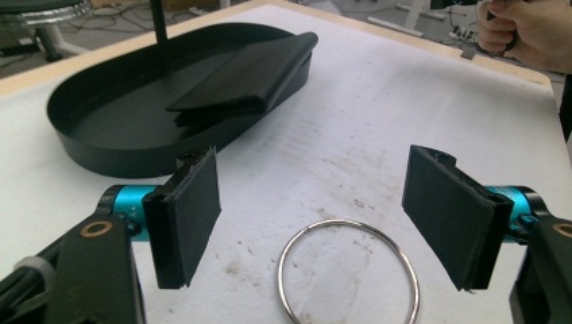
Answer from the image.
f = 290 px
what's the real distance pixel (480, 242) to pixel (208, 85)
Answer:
9.8 in
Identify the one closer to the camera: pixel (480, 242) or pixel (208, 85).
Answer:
pixel (480, 242)
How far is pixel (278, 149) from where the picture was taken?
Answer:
10.3 in
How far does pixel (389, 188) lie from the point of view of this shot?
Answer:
9.5 in
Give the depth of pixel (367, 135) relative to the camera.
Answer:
11.5 in
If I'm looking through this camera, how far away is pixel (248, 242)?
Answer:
7.5 in
